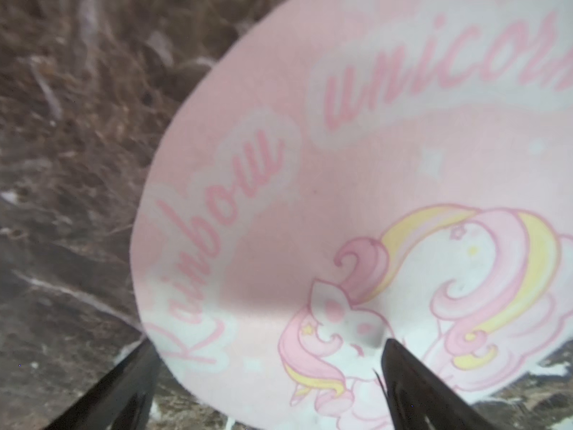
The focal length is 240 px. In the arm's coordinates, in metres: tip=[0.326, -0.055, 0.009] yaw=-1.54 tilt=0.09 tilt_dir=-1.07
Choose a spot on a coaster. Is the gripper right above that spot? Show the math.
Coaster: at (380, 190)
Going straight down, the gripper lands at: (271, 350)
Offset right in the picture: about 0.032 m
Offset up in the picture: about 0.062 m
Picture right, in the arm's axes = (cos(yaw), sin(yaw)) = (cos(-1.54), sin(-1.54)) = (0.031, -1.000)
Picture up, in the arm's axes = (-sin(yaw), cos(yaw)) = (1.000, 0.031)
Move = offset right * picture right + offset up * picture up = 0.032 * (0.031, -1.000) + 0.062 * (1.000, 0.031) = (0.063, -0.030) m
New position = tip + move = (0.326, -0.055) + (0.063, -0.030) = (0.389, -0.085) m
Length of the move = sqrt(0.063^2 + (-0.030)^2) = 0.070 m
Lined up (within 0.02 m)? 0.070 >= 0.02, so no
